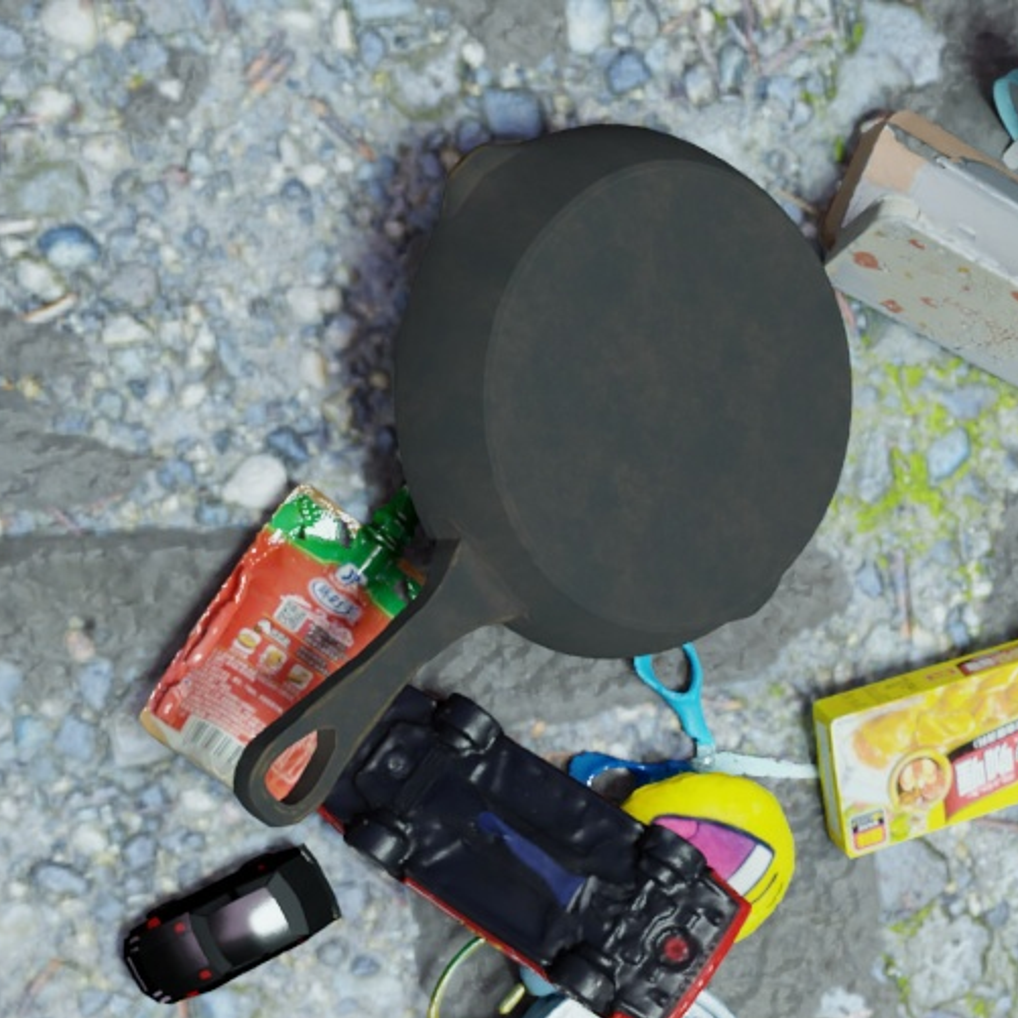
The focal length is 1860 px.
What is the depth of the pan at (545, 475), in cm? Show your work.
Opposite edges: (533, 138), (289, 825)
Real span ≈ 30.2 cm
Span in the image = √((533 − 289)² + (825 − 138)²) = 729 px
Distance from the camera = focal length × real span / span in the image = 1860 × 30.2 / 729 = 77.1 cm
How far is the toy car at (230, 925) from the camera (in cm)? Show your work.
Opposite edges: (130, 974), (325, 876)
Real span ≈ 9.5 cm
Span in the image = √((325 − 130)² + (974 − 876)²) = 218 px
Distance from the camera = focal length × real span / span in the image = 1860 × 9.5 / 218 = 81.1 cm
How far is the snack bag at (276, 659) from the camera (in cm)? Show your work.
Opposite edges: (403, 493), (220, 782)
Real span ≈ 14.8 cm
Span in the image = √((403 − 220)² + (782 − 493)²) = 342 px
Distance from the camera = focal length × real span / span in the image = 1860 × 14.8 / 342 = 80.5 cm
